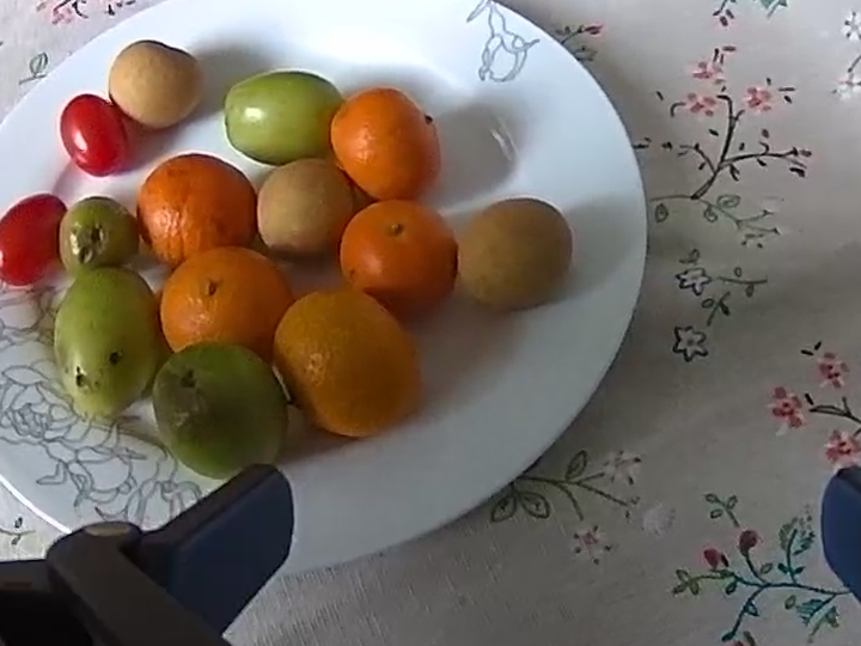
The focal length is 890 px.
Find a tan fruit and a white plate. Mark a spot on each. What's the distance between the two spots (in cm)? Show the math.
Tan fruit: pixel (518, 249), depth ≈ 21.5 cm
White plate: pixel (524, 120), depth ≈ 26.6 cm
Difference in the image plane ≈ 4.0 cm
Depth difference = 26.6 − 21.5 = 5.1 cm
Straight-line distance = √(difference in the image plane² + depth difference²) = √(4.0² + 5.1²) = 6.5 cm
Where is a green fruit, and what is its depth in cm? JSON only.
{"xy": [219, 401], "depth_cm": 17.9}
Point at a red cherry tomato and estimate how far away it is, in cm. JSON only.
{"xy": [26, 233], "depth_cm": 21.4}
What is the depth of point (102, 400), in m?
0.195
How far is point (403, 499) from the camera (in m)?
0.194
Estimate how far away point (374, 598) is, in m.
0.192
